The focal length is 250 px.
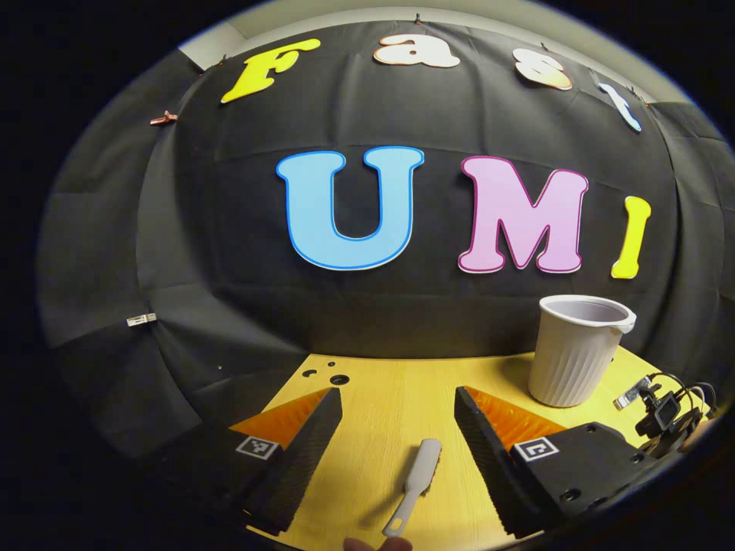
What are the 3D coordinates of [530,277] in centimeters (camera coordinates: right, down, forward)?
(40.1, 0.3, 50.8)

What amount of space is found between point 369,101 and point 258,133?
0.953 feet

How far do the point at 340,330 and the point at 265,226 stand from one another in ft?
1.18

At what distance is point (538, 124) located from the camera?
1.258 feet

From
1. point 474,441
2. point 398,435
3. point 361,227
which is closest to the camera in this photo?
point 474,441

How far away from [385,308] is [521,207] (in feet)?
1.40

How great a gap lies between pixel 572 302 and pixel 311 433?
65.4cm

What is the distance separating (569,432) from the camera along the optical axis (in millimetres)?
50

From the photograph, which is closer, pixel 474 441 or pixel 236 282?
pixel 474 441

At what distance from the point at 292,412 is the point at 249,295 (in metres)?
0.58

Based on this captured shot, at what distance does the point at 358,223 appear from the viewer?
1.713 feet

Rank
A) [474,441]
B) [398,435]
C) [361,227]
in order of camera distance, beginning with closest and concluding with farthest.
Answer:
1. [474,441]
2. [398,435]
3. [361,227]

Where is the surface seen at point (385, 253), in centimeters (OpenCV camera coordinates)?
(3.9, -5.4, 53.3)

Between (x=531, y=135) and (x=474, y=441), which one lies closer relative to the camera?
(x=474, y=441)

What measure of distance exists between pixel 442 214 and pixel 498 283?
23.3 cm

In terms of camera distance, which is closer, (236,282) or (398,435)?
(398,435)

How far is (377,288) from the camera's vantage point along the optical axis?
568mm

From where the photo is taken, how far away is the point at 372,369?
63.2cm

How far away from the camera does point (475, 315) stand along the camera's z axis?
568mm

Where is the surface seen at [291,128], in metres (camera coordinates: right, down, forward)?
(-0.198, -0.400, 0.474)

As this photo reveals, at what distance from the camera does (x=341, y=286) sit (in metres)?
0.58

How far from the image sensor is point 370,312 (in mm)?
599

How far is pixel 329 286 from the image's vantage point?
0.58 metres
